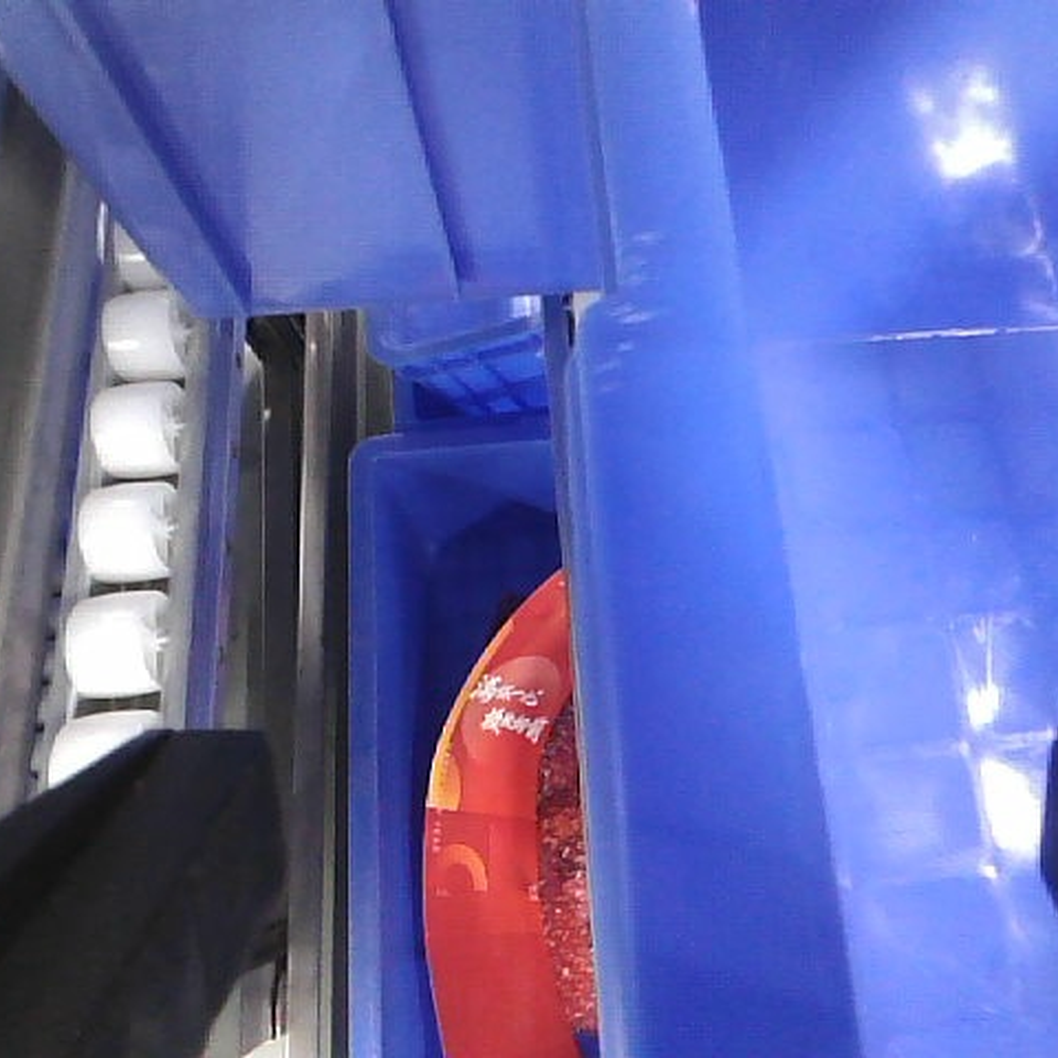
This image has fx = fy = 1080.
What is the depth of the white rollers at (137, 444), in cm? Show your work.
True size ≈ 3.1 cm
Endpoints: (137, 384), (137, 479)
Size in pixels = 479 - 384 = 95 px
Depth = focal length * true size / size in pixels = 1080 * 3.1 / 95 = 35.2 cm
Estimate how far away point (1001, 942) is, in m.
0.27
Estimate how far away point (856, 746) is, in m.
0.28
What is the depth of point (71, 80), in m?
0.24
